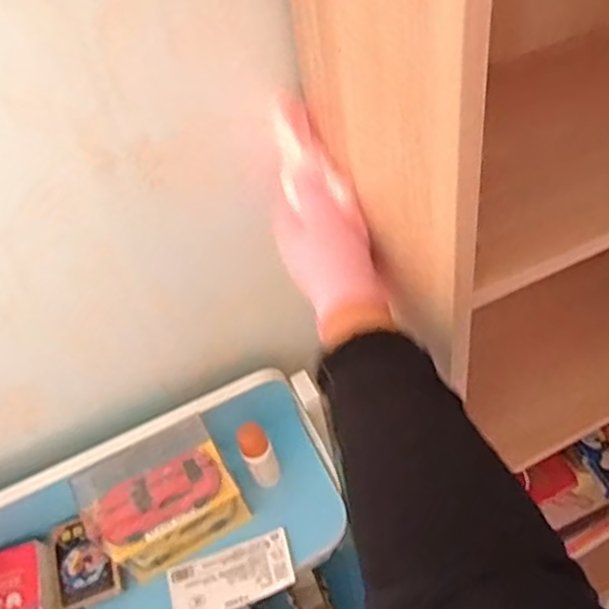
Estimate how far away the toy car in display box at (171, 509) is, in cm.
68.6
